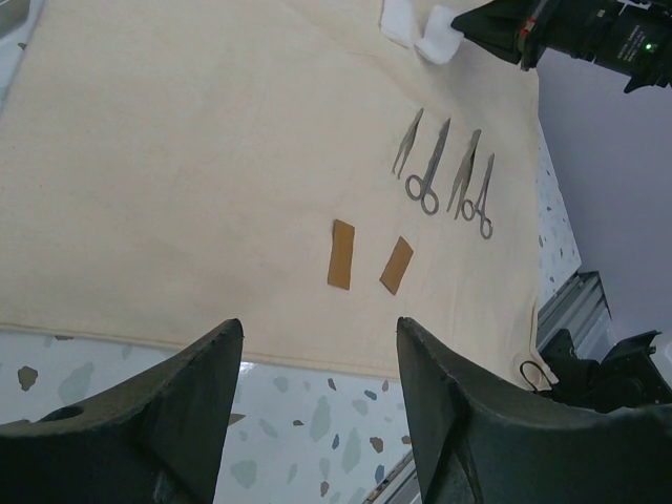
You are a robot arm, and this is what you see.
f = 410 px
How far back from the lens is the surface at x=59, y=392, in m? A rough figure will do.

0.22 metres

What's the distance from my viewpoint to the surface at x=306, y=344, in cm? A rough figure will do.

33 centimetres

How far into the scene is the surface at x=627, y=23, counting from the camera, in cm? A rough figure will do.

38 centimetres

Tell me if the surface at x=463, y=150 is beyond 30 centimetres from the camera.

yes

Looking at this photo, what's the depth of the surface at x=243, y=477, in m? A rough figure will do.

0.28 metres

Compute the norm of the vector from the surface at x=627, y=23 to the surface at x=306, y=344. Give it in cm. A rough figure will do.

42 centimetres

